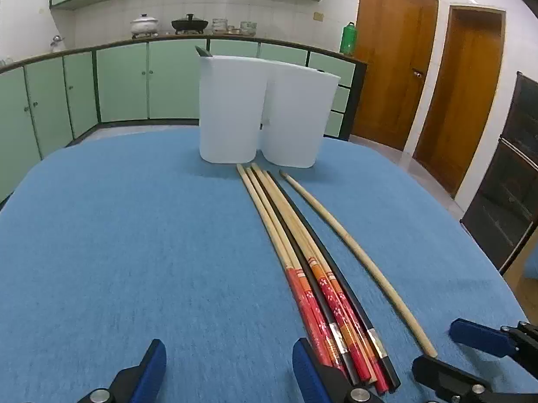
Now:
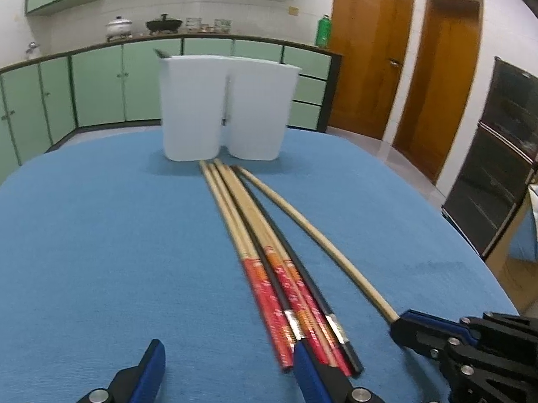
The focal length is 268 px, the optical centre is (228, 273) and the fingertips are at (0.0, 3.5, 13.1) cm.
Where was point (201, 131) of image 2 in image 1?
[239, 134]
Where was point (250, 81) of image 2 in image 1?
[290, 86]
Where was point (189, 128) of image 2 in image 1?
[227, 130]
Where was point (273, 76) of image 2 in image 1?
[313, 83]
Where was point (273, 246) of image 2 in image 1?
[316, 257]
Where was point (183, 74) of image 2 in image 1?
[225, 74]
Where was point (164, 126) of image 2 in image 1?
[202, 126]
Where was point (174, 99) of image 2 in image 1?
[214, 99]
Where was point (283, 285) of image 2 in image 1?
[328, 298]
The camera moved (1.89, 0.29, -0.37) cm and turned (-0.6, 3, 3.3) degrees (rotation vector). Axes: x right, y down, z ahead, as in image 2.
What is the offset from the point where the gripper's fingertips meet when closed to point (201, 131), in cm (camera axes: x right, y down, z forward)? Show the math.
In image 1: (239, 134)
Lens distortion: too large to triangulate
Depth: about 25.3 cm
Right of the camera: about -2.9 cm
Down from the camera: about -15.0 cm
From the fingertips = (right, down, depth) - fingertips = (-2.9, -15.0, 25.3) - (0.0, 3.5, 13.1) = (-2.9, -18.5, 12.2) cm
Would closing now pinch that exact spot? no
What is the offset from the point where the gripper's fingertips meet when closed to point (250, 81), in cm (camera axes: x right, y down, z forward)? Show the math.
In image 1: (290, 86)
Lens distortion: too large to triangulate
Depth: about 21.5 cm
Right of the camera: about 2.2 cm
Down from the camera: about -19.1 cm
From the fingertips = (right, down, depth) - fingertips = (2.2, -19.1, 21.5) - (0.0, 3.5, 13.1) = (2.2, -22.6, 8.4) cm
Would closing now pinch that exact spot? no
